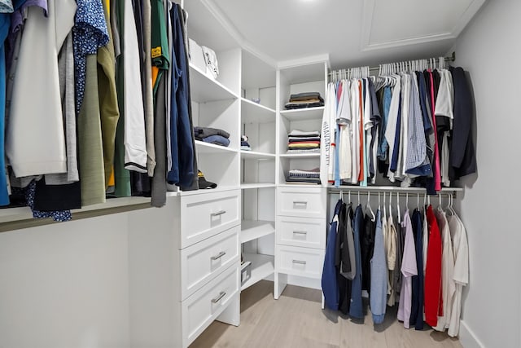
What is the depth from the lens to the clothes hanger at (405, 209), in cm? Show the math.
Edges: (407, 192), (401, 223)
True size across the line of sight ~ 25.4 cm
Size in pixels = sqrt((407 - 401)**2 + (223 - 192)**2) = 32 px
Focal length ~ 230 px
Distance = focal length * true size / size in pixels = 230 * 25.4 / 32 = 182.6 cm
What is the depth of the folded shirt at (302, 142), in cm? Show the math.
Edges: (290, 142), (320, 142)
True size across the line of sight ~ 26.9 cm
Size in pixels = 320 - 290 = 30 px
Distance = focal length * true size / size in pixels = 230 * 26.9 / 30 = 206.2 cm
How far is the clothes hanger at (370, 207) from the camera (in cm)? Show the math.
Edges: (367, 192), (374, 221)
True size across the line of sight ~ 25.2 cm
Size in pixels = sqrt((374 - 367)**2 + (221 - 192)**2) = 30 px
Distance = focal length * true size / size in pixels = 230 * 25.2 / 30 = 193.2 cm
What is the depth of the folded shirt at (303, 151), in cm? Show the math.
Edges: (286, 152), (320, 150)
True size across the line of sight ~ 30.4 cm
Size in pixels = sqrt((320 - 286)**2 + (152 - 150)**2) = 34 px
Distance = focal length * true size / size in pixels = 230 * 30.4 / 34 = 205.6 cm
